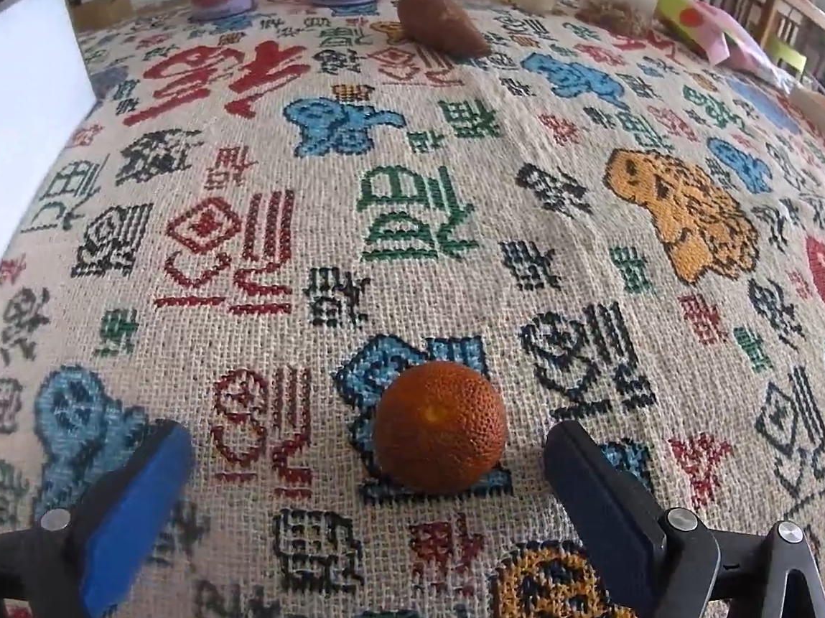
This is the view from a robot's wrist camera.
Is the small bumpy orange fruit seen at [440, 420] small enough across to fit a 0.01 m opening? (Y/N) N
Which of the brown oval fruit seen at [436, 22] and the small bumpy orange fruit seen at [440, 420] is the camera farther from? the brown oval fruit
